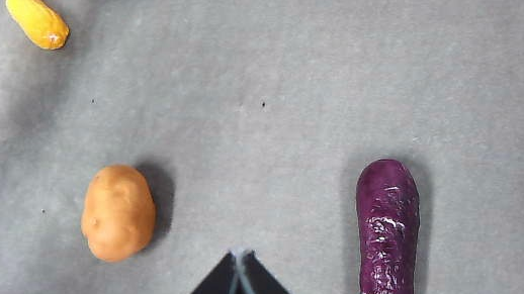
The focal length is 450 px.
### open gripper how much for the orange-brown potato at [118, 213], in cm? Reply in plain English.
The estimated width of the orange-brown potato at [118, 213] is 6.6 cm.

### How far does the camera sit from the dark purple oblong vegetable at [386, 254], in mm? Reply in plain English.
In camera coordinates, the dark purple oblong vegetable at [386, 254] has a depth of 310 mm.

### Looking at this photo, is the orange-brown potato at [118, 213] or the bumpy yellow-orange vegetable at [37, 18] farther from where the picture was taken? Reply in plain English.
Ranking the orange-brown potato at [118, 213] and the bumpy yellow-orange vegetable at [37, 18] by depth, the farther comes out as the bumpy yellow-orange vegetable.

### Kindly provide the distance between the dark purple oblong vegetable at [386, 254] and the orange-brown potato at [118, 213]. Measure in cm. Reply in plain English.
The actual distance between the dark purple oblong vegetable at [386, 254] and the orange-brown potato at [118, 213] is close to 22.5 cm.

